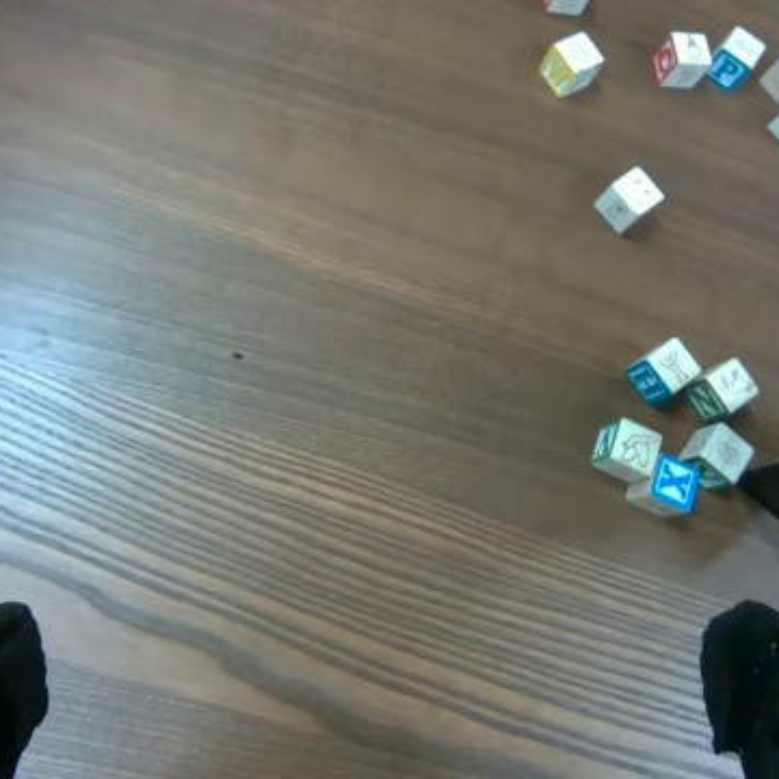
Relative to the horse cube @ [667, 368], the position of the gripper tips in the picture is lower.
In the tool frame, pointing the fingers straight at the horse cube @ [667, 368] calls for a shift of 185 mm to the right and 118 mm down.
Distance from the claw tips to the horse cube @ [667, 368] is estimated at 415 mm.
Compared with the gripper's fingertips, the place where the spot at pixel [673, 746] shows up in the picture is lower.
